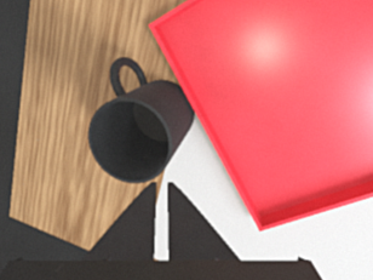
Along the camera's viewing axis, the tray at 322,71 is 32.0cm out.
In this image, the surface at 108,217 is behind the surface at 138,138 by roughly 8.4cm.
From where the picture was taken, the surface at 91,167 is about 42.9cm away.
